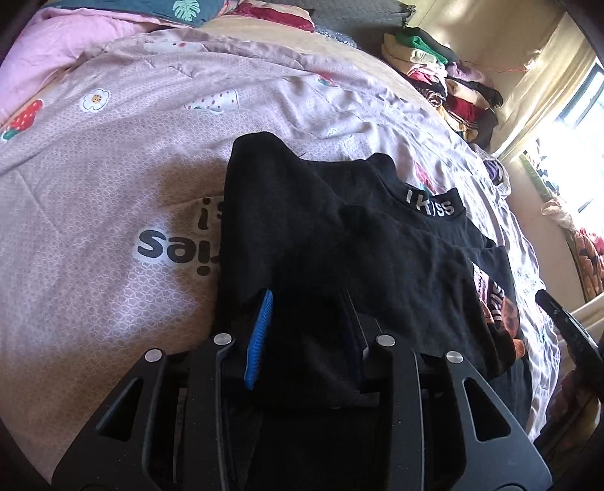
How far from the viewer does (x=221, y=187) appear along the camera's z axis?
0.499 ft

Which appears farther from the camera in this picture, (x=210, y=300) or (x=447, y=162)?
(x=447, y=162)

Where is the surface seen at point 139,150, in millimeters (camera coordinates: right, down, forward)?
(-123, -68, 135)

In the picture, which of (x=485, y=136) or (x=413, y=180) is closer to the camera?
(x=413, y=180)

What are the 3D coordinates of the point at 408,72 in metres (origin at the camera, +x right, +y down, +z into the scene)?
(0.685, -1.075, 1.081)

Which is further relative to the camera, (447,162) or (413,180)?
(447,162)

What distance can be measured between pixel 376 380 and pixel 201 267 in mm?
103

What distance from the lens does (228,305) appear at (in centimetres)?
10.2

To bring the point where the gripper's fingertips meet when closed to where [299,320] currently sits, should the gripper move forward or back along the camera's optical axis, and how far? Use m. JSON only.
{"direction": "back", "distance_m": 0.019}

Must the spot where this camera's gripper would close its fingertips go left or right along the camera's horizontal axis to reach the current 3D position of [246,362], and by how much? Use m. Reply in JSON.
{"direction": "left", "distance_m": 0.018}

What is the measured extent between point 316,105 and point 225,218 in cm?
23.9

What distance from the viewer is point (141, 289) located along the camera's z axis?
9.7 centimetres

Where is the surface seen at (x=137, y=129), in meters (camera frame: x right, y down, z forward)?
(-0.136, -0.092, 0.141)

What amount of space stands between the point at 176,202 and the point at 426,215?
0.226m

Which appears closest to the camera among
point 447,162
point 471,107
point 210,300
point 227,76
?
point 210,300

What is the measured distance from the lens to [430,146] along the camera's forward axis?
1.322 ft

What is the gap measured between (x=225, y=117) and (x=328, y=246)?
0.510 feet

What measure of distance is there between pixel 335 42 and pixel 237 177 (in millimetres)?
1379

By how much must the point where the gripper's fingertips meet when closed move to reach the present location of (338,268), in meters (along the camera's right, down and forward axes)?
(0.021, -0.019, 0.000)

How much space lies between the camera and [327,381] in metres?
0.093

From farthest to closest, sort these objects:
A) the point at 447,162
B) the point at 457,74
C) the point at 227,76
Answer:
the point at 457,74 > the point at 447,162 > the point at 227,76

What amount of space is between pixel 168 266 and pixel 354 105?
0.364 m

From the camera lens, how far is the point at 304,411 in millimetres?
91

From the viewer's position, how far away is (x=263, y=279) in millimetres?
115

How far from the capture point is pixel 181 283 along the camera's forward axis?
110 millimetres

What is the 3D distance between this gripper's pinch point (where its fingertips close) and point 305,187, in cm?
6.9

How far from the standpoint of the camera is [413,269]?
0.497ft
